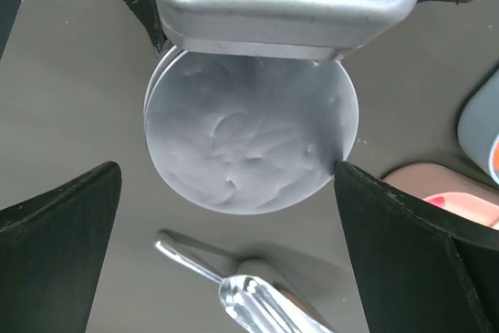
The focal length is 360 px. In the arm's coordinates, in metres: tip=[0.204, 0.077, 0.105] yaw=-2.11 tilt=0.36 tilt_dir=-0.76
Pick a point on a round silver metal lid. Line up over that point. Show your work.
Round silver metal lid: at (248, 133)
Spot straight below the gripper: (226, 171)
Error right in the picture ≈ 0.008 m
Error up in the picture ≈ 0.022 m
Picture right, in the arm's axes = (cos(yaw), sin(yaw)) = (cos(-2.11), sin(-2.11)) = (-0.513, -0.858)
Picture up, in the arm's axes = (-sin(yaw), cos(yaw)) = (0.858, -0.513)
Move = error right · picture right + error up · picture up = 0.008 · (-0.513, -0.858) + 0.022 · (0.858, -0.513) = (0.015, -0.018) m
New position = tip + move = (0.204, 0.077) + (0.015, -0.018) = (0.219, 0.059) m
Length of the move = √(0.015² + (-0.018)²) = 0.023 m
Lined up before moving (within 0.02 m)? 0.023 ≥ 0.02, so no
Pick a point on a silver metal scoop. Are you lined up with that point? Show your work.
Silver metal scoop: at (250, 300)
Spot straight below the gripper: (226, 171)
Error right in the picture ≈ 0.024 m
Error up in the picture ≈ -0.187 m
Picture right, in the arm's axes = (cos(yaw), sin(yaw)) = (cos(-2.11), sin(-2.11)) = (-0.513, -0.858)
Picture up, in the arm's axes = (-sin(yaw), cos(yaw)) = (0.858, -0.513)
Move = error right · picture right + error up · picture up = 0.024 · (-0.513, -0.858) + (-0.187) · (0.858, -0.513) = (-0.173, 0.075) m
New position = tip + move = (0.204, 0.077) + (-0.173, 0.075) = (0.031, 0.152) m
Length of the move = √((-0.173)² + 0.075²) = 0.189 m
Lined up (within 0.02 m)? 0.189 ≥ 0.02, so no
